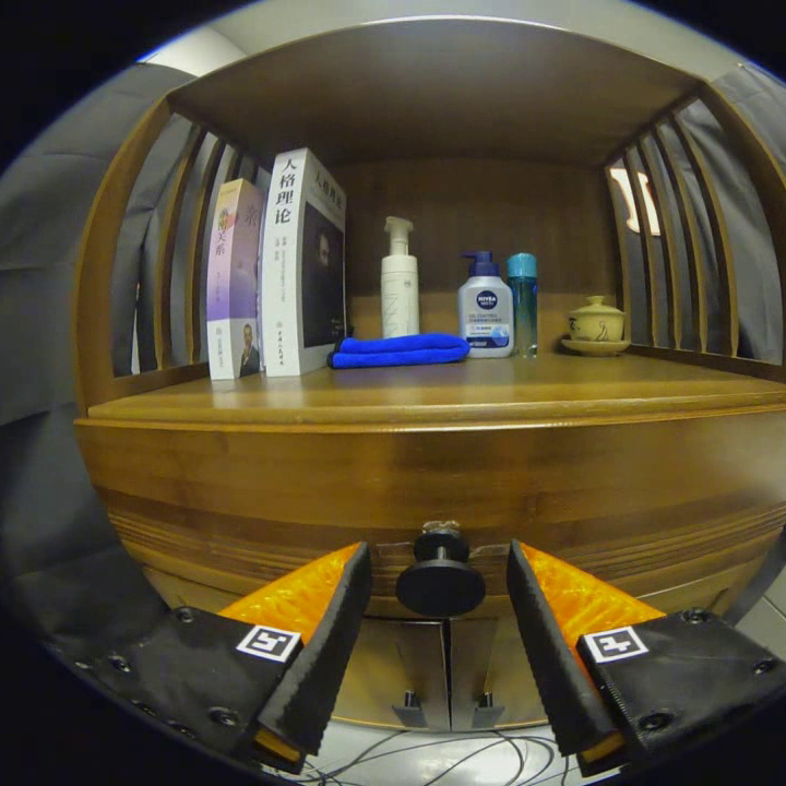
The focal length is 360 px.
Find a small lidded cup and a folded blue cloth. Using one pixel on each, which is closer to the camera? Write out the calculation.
Small lidded cup: pixel (596, 323), depth ≈ 37.9 cm
Folded blue cloth: pixel (400, 350), depth ≈ 33.5 cm
Compare the depths: 33.5 < 37.9
Closer to the camera: folded blue cloth
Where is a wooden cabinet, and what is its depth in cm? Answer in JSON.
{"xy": [440, 480], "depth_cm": 15.1}
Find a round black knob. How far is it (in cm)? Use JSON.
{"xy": [440, 576], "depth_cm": 11.4}
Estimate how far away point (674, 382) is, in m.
0.196
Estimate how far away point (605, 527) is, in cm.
15.8
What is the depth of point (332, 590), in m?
0.100
